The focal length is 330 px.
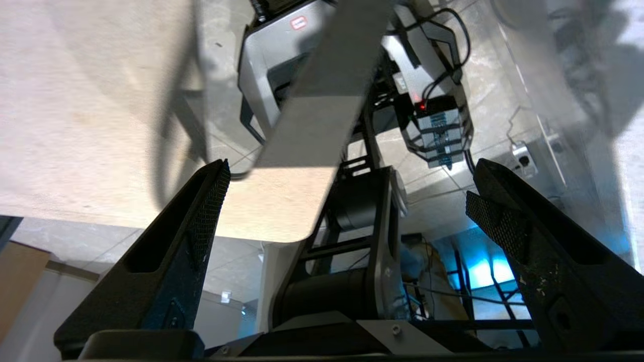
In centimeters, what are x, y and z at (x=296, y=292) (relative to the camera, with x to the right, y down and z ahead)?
(-4.0, 15.9, 47.4)

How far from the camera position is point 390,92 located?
3.146 ft

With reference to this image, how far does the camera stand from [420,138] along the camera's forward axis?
35.36 inches

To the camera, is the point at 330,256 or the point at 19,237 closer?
the point at 330,256

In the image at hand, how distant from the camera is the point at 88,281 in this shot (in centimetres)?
219.3

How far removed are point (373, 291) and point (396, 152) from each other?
970mm

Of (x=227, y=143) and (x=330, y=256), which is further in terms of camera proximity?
(x=227, y=143)

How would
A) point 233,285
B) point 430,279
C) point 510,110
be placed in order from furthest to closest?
point 233,285 > point 430,279 > point 510,110

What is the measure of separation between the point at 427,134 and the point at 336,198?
1.042 feet

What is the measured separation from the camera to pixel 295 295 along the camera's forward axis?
1.536ft

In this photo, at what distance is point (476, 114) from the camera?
117.7cm

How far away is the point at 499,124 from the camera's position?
1211 mm

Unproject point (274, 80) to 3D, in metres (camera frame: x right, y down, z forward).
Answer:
(-0.122, -0.253, 0.802)

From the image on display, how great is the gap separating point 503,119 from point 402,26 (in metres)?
0.692

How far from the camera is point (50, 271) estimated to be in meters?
2.061

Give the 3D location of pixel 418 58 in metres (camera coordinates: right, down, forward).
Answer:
(0.222, -0.293, 0.758)

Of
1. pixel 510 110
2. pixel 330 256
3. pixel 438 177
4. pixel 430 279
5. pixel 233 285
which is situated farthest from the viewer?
pixel 233 285

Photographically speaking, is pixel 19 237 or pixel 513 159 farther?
pixel 19 237

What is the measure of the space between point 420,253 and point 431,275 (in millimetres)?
134

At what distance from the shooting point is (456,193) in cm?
155.2

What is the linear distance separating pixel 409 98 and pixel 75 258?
229.4 cm

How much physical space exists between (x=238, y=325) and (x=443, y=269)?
5.767 feet

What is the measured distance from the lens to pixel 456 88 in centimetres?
83.8
